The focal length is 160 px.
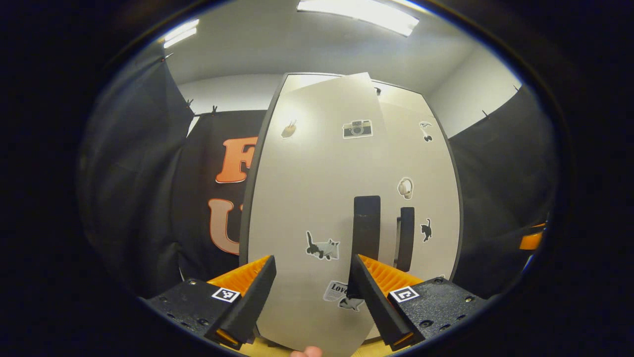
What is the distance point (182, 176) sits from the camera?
25.53 inches

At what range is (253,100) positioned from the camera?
1.239 metres

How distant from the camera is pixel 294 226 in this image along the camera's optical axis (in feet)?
0.801

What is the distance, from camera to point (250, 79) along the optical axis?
1.346 metres

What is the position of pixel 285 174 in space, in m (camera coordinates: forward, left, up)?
(0.277, 0.054, 0.013)

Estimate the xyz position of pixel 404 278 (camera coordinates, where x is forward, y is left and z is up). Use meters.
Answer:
(0.081, -0.065, -0.081)

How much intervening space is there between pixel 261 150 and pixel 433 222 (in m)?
0.399

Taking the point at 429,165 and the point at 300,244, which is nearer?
the point at 300,244

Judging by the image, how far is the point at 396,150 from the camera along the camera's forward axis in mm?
316

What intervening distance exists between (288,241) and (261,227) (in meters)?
0.054

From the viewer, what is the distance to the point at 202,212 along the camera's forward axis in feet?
2.159

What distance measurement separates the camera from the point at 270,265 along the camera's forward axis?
0.414 ft

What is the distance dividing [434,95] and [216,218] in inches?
88.94

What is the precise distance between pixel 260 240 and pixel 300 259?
7.7 cm

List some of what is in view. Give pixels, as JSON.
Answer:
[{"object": "black handle", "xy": [367, 223]}]

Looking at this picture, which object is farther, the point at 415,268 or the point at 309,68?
the point at 309,68

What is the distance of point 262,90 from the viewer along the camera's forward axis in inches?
50.82
